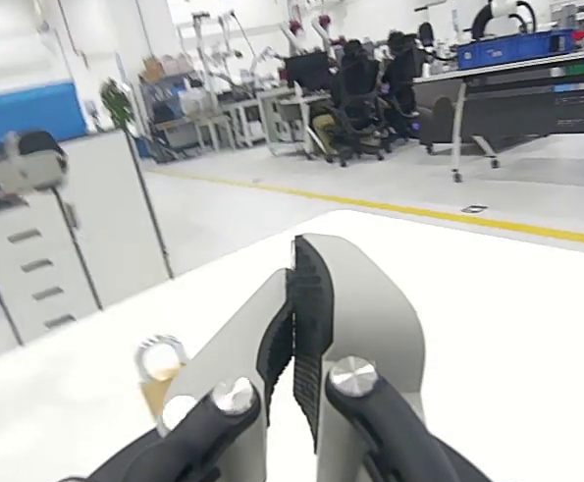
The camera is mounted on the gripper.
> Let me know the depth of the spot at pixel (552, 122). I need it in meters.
2.857 m
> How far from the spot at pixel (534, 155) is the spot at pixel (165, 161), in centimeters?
464.0 cm
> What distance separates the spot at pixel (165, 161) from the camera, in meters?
6.481 m
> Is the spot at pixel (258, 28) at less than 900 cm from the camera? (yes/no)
yes
